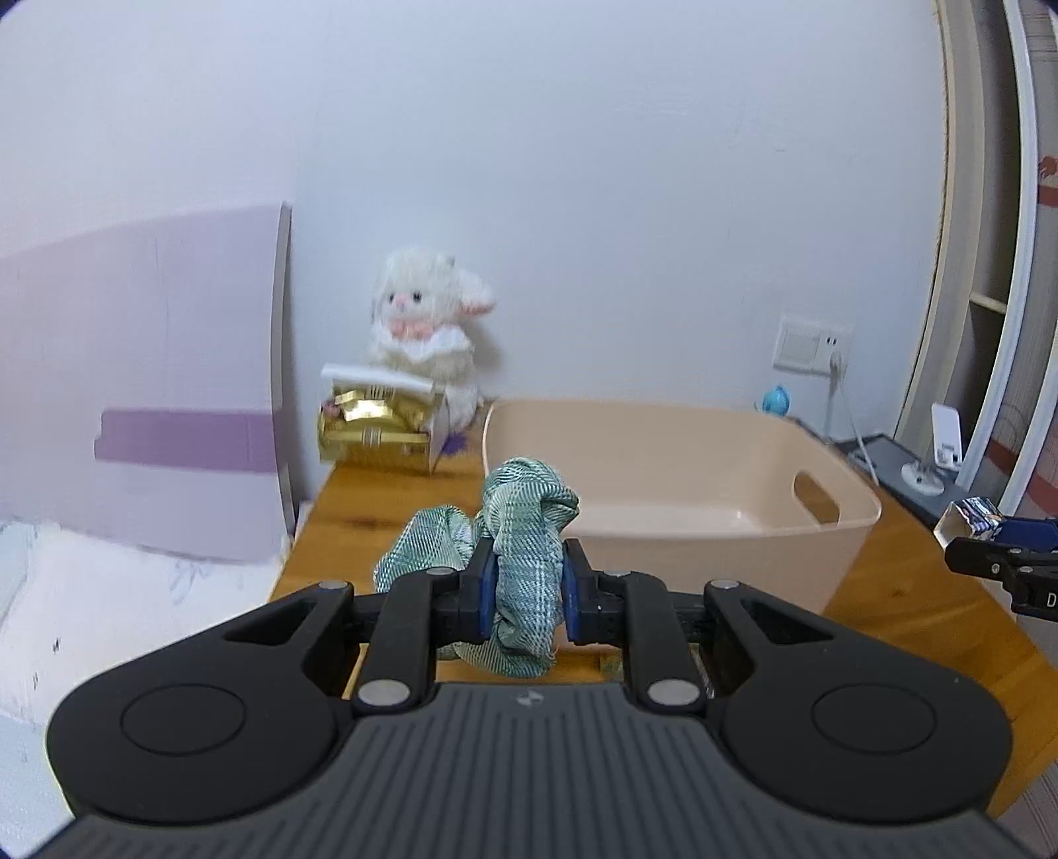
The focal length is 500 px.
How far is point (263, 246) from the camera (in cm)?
56.9
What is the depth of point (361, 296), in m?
0.669
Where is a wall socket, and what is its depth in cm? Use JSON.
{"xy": [806, 344], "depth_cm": 76.3}
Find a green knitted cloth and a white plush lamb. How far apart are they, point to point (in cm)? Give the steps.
Green knitted cloth: at (527, 502), depth ≈ 14.5 cm
White plush lamb: at (424, 297), depth ≈ 57.8 cm
Difference in the image plane ≈ 22.2 cm
Depth difference = 57.8 − 14.5 = 43.3 cm
Straight-line distance = √(difference in the image plane² + depth difference²) = √(22.2² + 43.3²) = 48.7 cm
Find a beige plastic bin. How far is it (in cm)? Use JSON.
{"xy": [692, 496], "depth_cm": 48.5}
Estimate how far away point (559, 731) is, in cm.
5.3
